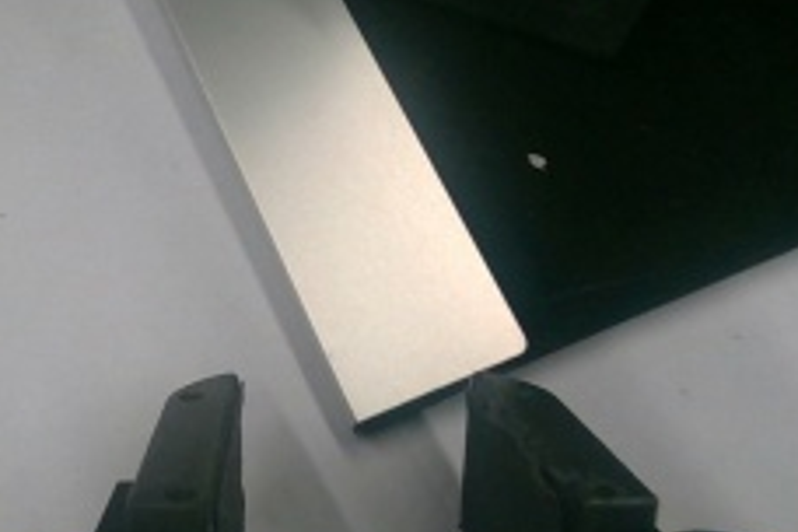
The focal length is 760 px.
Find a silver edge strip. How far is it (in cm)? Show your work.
Position in the image: (344, 225)
Edges: (255, 206), (414, 133)
Apparent size = sqrt((414 - 255)^2 + (206 - 133)^2) = 175 px
True size ≈ 3.1 cm
Distance from the camera = focal length * true size / apparent size = 760 * 3.1 / 175 = 13.5 cm
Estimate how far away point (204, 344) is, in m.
0.122
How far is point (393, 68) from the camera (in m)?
0.137
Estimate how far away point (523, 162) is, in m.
0.131
